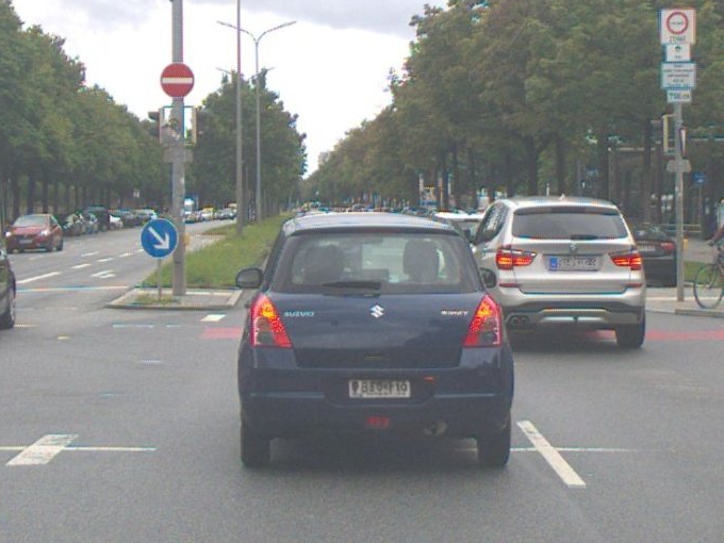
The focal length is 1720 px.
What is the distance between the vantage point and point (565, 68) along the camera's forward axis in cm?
4202

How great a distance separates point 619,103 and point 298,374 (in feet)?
112

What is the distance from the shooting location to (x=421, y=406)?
9773 mm

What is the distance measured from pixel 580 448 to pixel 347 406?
227 centimetres

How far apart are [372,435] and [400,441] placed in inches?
23.5

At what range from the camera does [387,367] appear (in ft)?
31.9

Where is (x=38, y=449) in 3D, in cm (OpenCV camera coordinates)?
(-211, 111, 1122)

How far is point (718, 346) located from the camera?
1953 centimetres

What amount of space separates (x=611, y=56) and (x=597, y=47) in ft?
2.73

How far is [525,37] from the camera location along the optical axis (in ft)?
172

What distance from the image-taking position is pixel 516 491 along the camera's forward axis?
9.56 meters

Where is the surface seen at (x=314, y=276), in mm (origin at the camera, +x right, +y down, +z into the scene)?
(-298, 27, 10915)

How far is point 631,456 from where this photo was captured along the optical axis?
11041 millimetres

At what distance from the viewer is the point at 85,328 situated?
72.6 feet

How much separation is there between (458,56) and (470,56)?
24.8ft

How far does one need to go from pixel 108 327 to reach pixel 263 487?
41.7 feet

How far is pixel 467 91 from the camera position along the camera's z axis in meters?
63.2

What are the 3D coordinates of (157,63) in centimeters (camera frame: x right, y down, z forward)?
(-353, -342, 2947)
